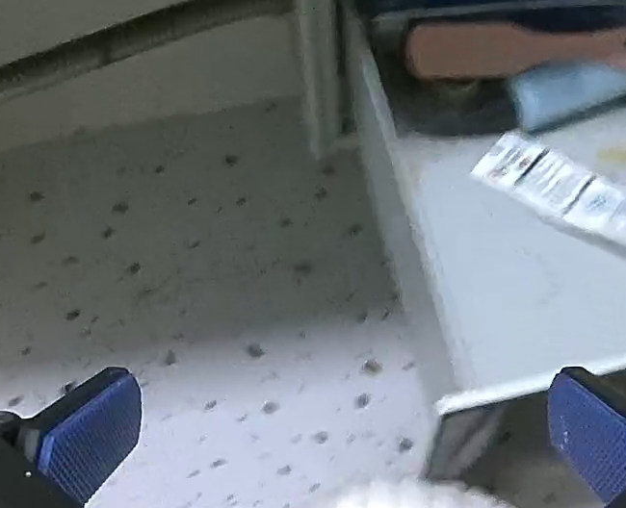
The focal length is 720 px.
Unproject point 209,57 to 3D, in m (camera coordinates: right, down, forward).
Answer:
(-0.150, -0.280, 0.995)

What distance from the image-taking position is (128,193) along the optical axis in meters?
1.001

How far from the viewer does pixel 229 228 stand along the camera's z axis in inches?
37.84

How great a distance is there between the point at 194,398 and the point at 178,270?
180 millimetres

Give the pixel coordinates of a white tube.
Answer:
(599, 203)

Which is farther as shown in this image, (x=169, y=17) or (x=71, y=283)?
(x=71, y=283)

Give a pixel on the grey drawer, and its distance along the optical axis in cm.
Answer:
(541, 299), 39.7 cm

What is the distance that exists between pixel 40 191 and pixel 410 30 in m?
0.753

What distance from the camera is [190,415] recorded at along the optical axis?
82.6cm

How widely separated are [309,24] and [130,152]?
688 millimetres

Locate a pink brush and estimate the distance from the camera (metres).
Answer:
(527, 49), 0.430 metres

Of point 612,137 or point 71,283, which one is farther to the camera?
point 71,283

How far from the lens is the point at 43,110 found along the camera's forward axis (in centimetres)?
101.2

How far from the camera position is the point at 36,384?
0.855m

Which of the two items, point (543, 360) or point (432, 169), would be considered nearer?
point (543, 360)

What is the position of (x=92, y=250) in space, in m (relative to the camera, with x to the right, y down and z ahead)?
(-0.303, -0.002, 0.956)

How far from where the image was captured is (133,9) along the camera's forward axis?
86.4 cm

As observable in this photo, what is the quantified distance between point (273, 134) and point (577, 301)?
0.711m

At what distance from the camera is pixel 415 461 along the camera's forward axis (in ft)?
2.553

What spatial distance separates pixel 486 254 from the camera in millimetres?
416
